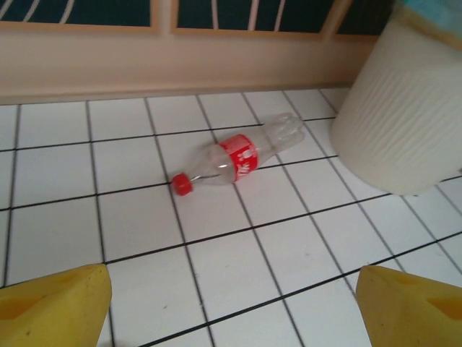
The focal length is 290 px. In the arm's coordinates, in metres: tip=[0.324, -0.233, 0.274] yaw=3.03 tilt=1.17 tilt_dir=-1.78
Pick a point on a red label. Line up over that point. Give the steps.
Red label: at (242, 157)
Going straight down, the gripper lands: below the image
Error right in the image ≈ 0.063 m
Error up in the image ≈ 0.254 m
Image right, in the arm's axes = (cos(yaw), sin(yaw)) = (cos(3.03), sin(3.03)) = (-0.994, 0.111)
Image up, in the arm's axes = (-sin(yaw), cos(yaw)) = (-0.111, -0.994)
Move = error right × image right + error up × image up = 0.063 × (-0.994, 0.111) + 0.254 × (-0.111, -0.994) = (-0.091, -0.245) m
Goal = tip + move = (0.324, -0.233) + (-0.091, -0.245) = (0.233, -0.478) m
Length of the move = √((-0.091)² + (-0.245)²) = 0.261 m
Lined up before the move (within 0.02 m)? 0.261 ≥ 0.02, so no
